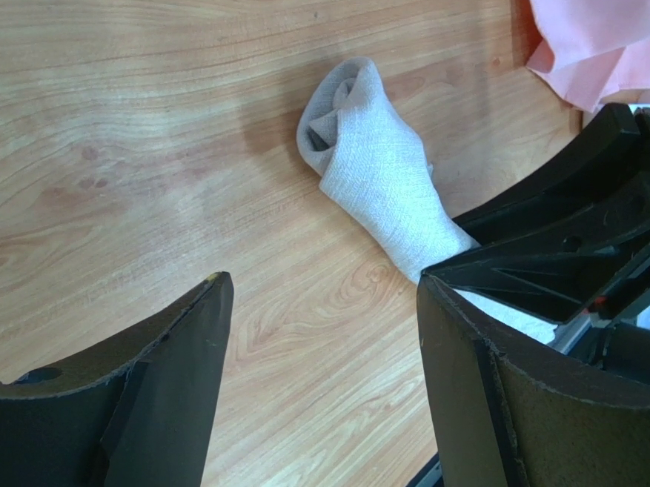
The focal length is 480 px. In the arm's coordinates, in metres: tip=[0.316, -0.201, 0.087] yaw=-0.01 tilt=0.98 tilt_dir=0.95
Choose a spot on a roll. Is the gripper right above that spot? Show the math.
Roll: at (378, 171)
Going straight down, the gripper lands at: (205, 251)
Offset right in the image: about 0.067 m
Offset up in the image: about 0.035 m
Image right, in the arm's axes = (cos(yaw), sin(yaw)) = (cos(-0.01), sin(-0.01)) = (1.000, -0.010)
Image up, in the arm's axes = (-sin(yaw), cos(yaw)) = (0.010, 1.000)
Move = offset right * image right + offset up * image up = 0.067 * (1.000, -0.010) + 0.035 * (0.010, 1.000) = (0.067, 0.034) m
Target = tip + move = (0.316, -0.201) + (0.067, 0.034) = (0.383, -0.167) m
Length of the move = sqrt(0.067^2 + 0.034^2) = 0.075 m
Lined up (within 0.02 m)? 0.075 >= 0.02, so no
